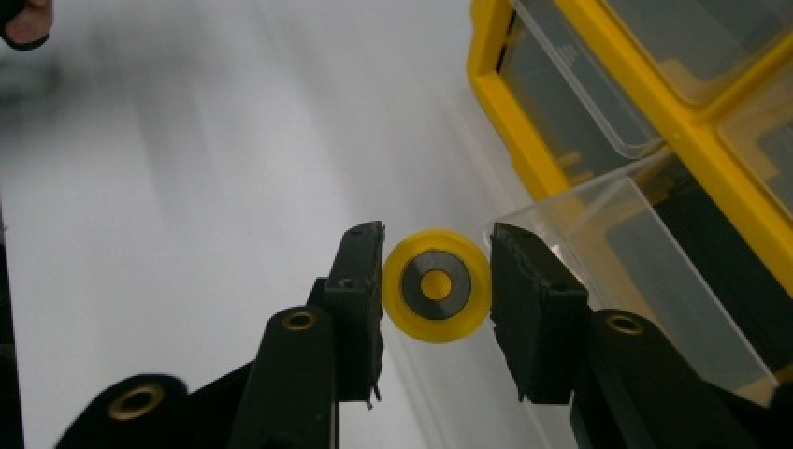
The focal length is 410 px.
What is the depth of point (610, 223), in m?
0.191
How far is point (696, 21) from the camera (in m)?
0.143
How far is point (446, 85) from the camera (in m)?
0.311
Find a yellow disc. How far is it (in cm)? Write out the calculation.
Location: (444, 242)
Edge pixels: (436, 231), (436, 341)
Size in pixels = 341 − 231 = 110 px
Physical size ≈ 2.3 cm
Distance from the camera = focal length × physical size / size in pixels = 410 × 2.3 / 110 = 8.6 cm
